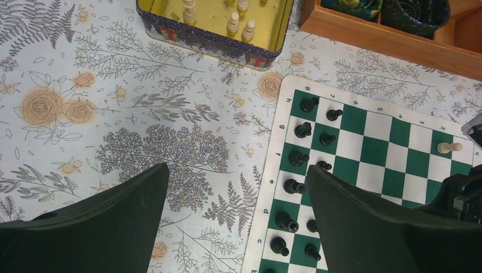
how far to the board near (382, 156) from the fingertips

27.6 cm

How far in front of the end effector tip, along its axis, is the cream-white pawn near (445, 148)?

13.3 cm

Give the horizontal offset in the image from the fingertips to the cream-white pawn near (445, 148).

right 29.5 cm

